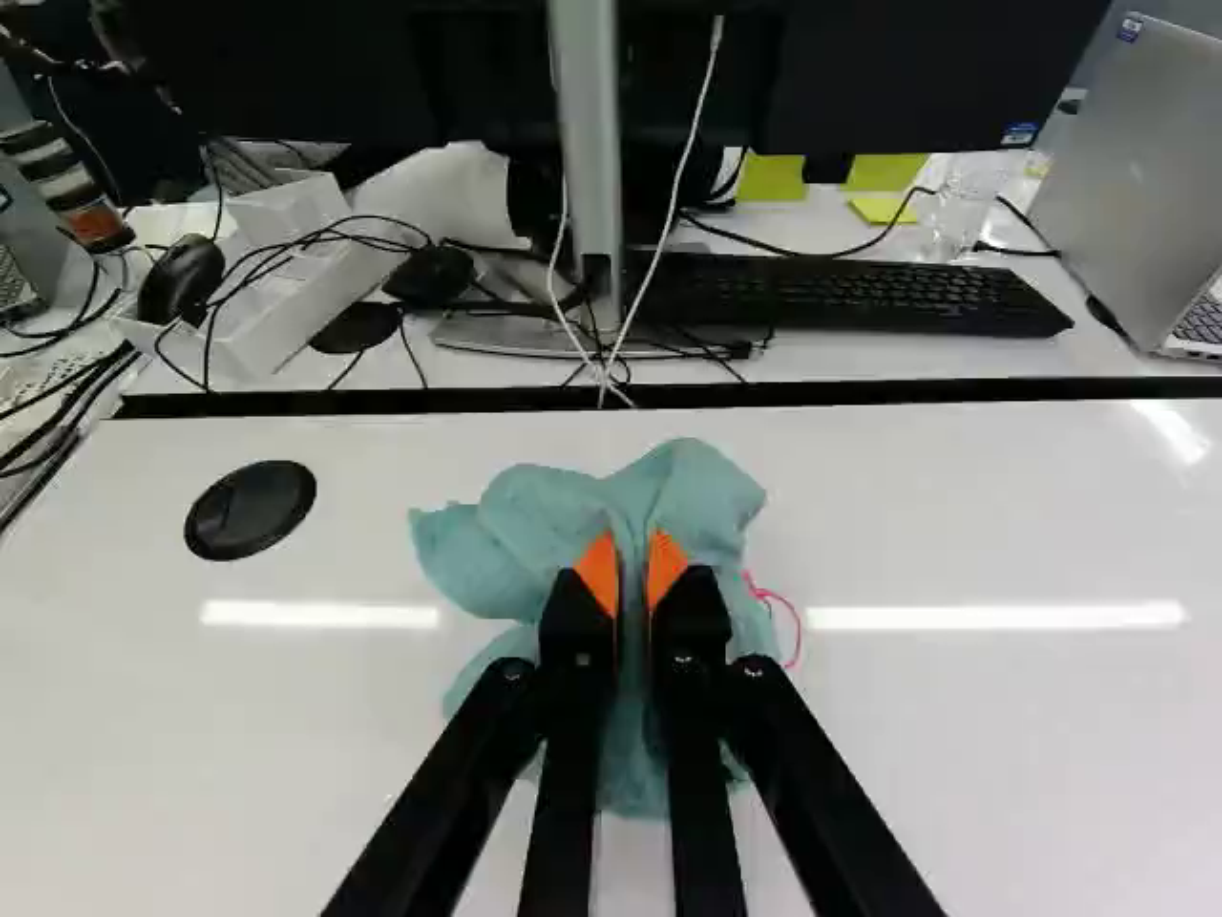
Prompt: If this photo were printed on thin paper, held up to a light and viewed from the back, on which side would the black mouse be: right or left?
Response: right

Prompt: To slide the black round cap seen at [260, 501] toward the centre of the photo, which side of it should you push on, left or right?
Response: left

